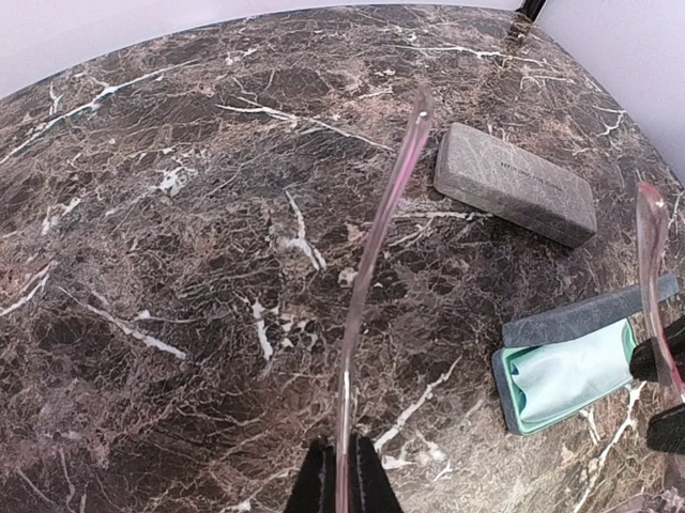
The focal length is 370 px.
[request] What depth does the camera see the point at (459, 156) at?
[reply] Its depth is about 28.1 centimetres.
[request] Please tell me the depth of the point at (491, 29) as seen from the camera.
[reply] Roughly 49.2 centimetres.
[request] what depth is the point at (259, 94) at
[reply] It's 33.0 centimetres away.
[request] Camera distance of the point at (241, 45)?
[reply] I'd estimate 36.7 centimetres.
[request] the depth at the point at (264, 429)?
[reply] Approximately 20.5 centimetres.
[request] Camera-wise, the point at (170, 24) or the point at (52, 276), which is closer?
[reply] Going with the point at (52, 276).
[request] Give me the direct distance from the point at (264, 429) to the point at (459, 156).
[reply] It's about 24.9 centimetres.
